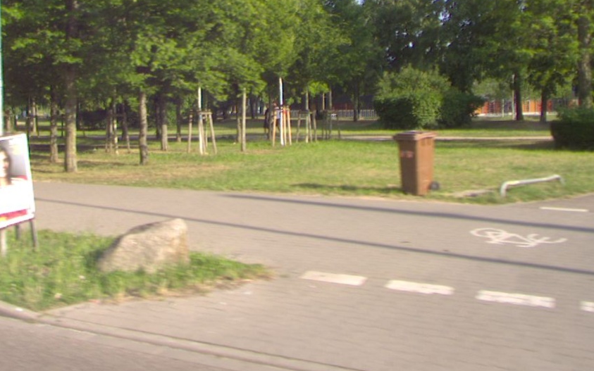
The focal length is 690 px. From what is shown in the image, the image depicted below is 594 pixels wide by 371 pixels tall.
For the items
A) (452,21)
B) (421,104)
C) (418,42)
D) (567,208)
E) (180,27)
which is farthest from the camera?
(418,42)

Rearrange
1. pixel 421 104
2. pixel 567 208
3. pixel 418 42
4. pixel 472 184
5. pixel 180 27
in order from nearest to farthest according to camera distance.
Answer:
pixel 567 208
pixel 472 184
pixel 180 27
pixel 421 104
pixel 418 42

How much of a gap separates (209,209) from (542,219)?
13.3 ft

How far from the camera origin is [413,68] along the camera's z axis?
49.5 m

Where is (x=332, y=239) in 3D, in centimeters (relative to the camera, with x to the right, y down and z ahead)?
(35, 56, 780)

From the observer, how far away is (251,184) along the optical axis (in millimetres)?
11962

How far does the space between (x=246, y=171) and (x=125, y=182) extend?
3.00 metres

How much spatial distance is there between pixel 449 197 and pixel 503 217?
1530 millimetres

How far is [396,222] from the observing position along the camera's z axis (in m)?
8.78

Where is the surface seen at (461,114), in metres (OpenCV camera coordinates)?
(9.43, -4.09, 43.23)

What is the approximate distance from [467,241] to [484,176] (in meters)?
6.56

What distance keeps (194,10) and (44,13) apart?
3.73 metres

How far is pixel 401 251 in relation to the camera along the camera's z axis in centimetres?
735

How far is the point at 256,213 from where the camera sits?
9.18 meters

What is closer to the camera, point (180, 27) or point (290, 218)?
point (290, 218)

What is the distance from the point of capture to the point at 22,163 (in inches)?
262

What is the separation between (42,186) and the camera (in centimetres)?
1158

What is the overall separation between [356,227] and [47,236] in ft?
11.8

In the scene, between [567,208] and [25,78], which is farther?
[25,78]

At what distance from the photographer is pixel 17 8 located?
13301 millimetres

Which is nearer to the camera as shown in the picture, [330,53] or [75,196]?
[75,196]

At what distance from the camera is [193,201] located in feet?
33.4

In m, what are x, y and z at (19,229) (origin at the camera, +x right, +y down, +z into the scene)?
(-2.92, 0.47, 6.98)
